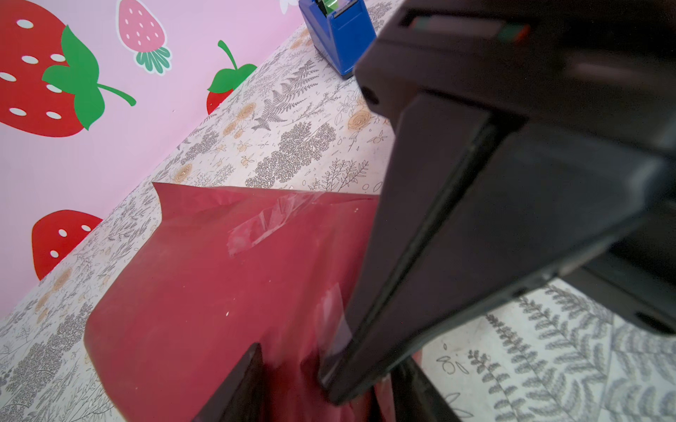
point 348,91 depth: 31.0 cm.
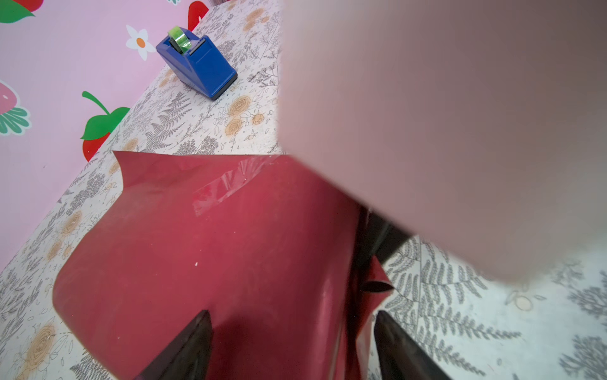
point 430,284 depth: 13.9 cm.
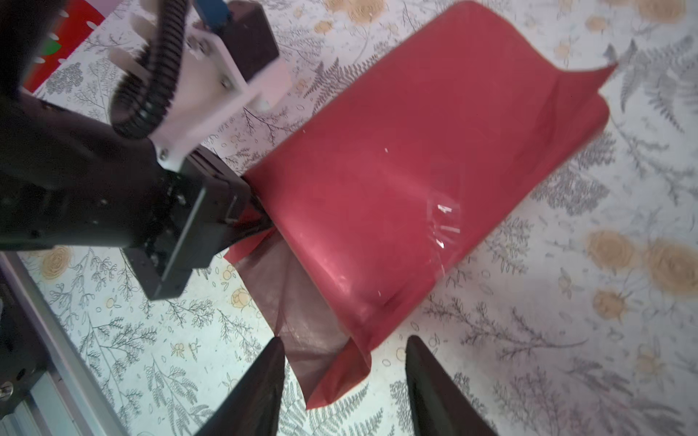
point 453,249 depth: 13.7 cm.
